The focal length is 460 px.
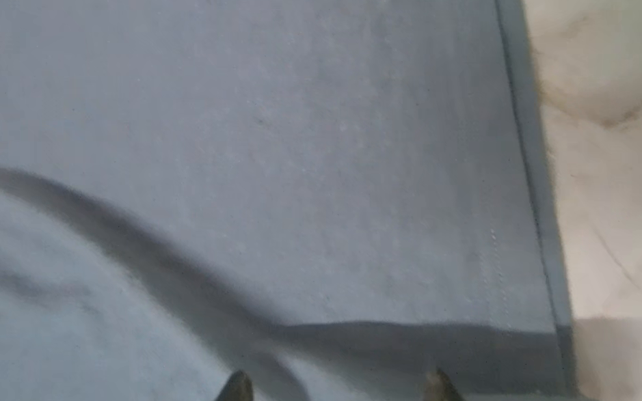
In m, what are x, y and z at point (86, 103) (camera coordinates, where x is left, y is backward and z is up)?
(0.132, -0.261, 0.053)

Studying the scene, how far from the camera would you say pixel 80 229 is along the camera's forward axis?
255mm

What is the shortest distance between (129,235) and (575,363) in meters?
0.21

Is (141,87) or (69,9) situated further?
(69,9)

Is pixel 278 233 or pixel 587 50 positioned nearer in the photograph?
pixel 587 50

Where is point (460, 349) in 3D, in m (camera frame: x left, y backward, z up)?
(-0.054, -0.184, -0.052)

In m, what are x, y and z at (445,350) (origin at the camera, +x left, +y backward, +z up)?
(-0.049, -0.186, -0.053)

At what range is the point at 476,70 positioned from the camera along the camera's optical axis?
18.0 centimetres

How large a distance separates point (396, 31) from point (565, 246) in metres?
0.10

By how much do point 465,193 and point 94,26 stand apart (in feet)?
0.73

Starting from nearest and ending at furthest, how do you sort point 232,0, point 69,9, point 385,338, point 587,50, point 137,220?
point 587,50 < point 385,338 < point 232,0 < point 137,220 < point 69,9

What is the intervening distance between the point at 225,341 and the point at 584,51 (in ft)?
0.62

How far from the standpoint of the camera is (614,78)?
16.1cm

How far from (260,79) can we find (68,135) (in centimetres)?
12.5

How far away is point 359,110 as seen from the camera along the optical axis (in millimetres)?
199

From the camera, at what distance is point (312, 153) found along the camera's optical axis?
208 mm

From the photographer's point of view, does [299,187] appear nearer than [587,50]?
No

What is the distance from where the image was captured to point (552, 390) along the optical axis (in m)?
0.17

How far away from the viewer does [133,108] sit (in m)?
0.25

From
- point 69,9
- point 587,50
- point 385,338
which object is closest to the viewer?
point 587,50

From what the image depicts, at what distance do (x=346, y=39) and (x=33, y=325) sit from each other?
0.741ft

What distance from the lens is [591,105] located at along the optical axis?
16.5 cm

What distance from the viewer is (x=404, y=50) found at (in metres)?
0.19
